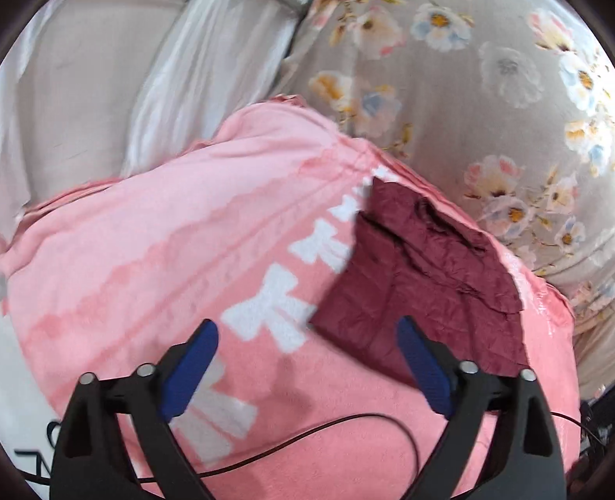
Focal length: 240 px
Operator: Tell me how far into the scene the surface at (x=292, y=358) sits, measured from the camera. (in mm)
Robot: 239
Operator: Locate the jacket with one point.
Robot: (x=423, y=278)
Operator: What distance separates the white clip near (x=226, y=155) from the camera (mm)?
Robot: not in frame
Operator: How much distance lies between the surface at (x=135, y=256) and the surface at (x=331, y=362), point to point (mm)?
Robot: 272
